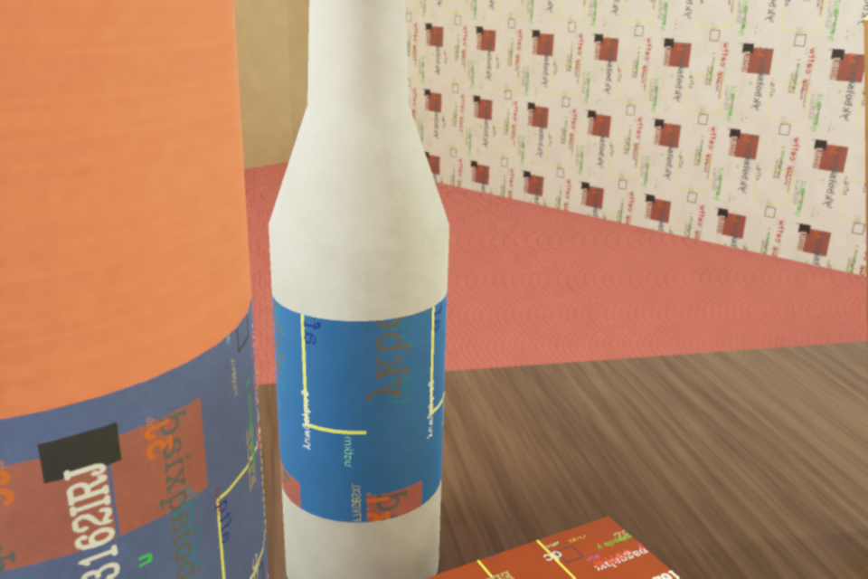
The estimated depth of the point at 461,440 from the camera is 0.407 metres.
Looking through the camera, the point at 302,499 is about 0.283 metres away.
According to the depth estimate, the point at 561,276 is 2.571 metres from the camera.
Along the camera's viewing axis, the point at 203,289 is 0.133 metres out.
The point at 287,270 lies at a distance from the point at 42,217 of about 0.147 metres.
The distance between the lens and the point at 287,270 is 0.255 metres.
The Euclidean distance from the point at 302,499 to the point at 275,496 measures 0.082 metres.
